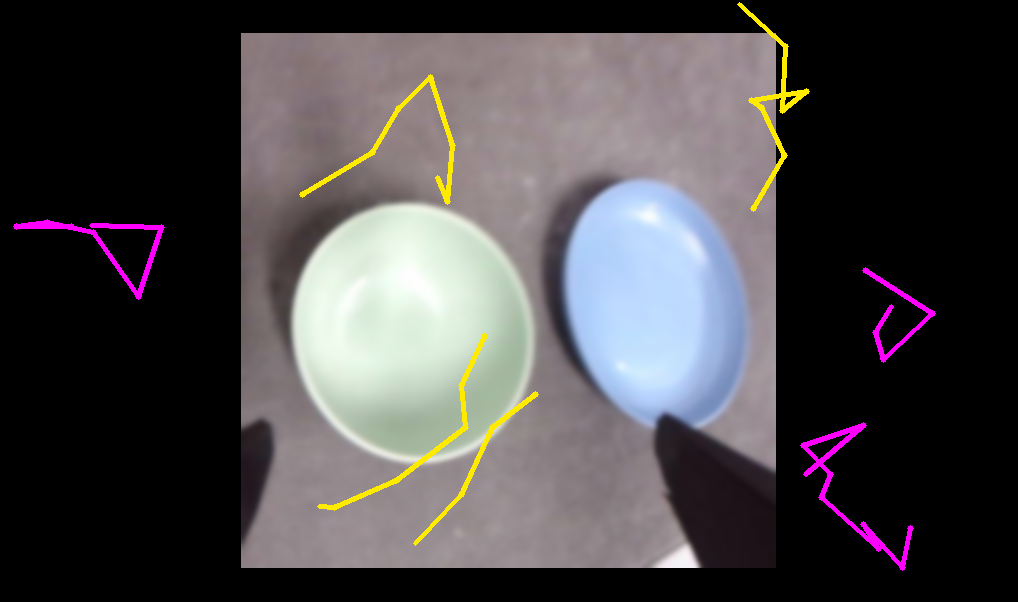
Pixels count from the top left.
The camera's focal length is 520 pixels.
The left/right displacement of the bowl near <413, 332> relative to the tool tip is 3.4 cm to the left.
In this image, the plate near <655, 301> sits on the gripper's right.
